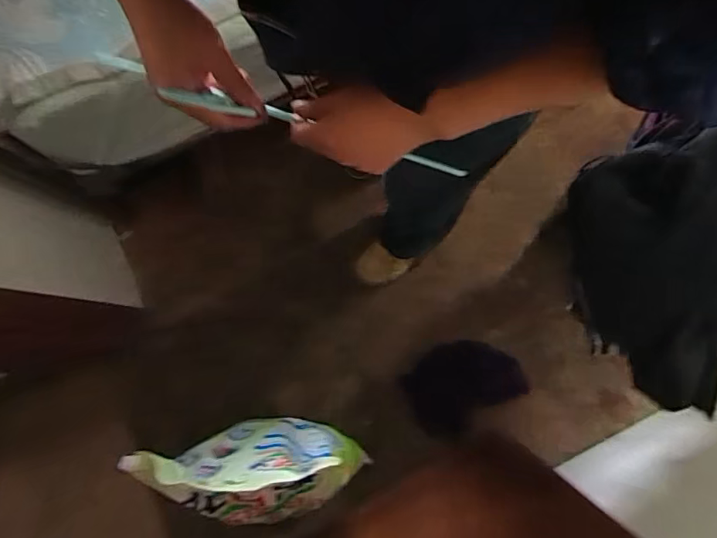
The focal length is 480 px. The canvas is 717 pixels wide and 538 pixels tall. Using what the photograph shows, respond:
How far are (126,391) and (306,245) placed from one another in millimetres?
1128

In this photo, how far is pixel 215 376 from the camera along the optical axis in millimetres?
1101

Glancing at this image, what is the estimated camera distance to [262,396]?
3.710 ft

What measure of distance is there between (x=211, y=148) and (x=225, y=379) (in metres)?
0.519

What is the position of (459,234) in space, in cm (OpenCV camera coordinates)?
(25.0, -8.6, 115.5)

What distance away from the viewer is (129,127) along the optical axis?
0.924 metres

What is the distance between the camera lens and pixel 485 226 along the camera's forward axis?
1.155m

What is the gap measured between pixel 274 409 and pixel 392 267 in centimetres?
41.6

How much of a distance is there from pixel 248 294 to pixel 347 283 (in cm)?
23.4

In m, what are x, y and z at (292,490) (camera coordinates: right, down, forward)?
(-0.116, 0.397, 0.905)

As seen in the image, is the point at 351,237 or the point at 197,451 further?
the point at 351,237

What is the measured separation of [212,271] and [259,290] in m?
0.114

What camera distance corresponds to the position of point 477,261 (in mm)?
1150

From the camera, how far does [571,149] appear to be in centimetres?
113.1

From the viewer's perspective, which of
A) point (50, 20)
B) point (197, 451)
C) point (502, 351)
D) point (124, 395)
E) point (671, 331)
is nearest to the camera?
point (671, 331)

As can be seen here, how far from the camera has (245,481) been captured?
75.3 centimetres

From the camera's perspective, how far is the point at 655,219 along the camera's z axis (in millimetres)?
452

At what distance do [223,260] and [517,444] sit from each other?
73.9 centimetres

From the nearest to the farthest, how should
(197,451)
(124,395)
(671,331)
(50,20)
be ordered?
1. (671,331)
2. (50,20)
3. (197,451)
4. (124,395)

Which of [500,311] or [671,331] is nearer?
[671,331]

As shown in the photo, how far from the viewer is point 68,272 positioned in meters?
1.044

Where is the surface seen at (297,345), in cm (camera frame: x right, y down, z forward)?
(-14.2, 17.8, 116.7)

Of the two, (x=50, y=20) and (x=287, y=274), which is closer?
(x=50, y=20)
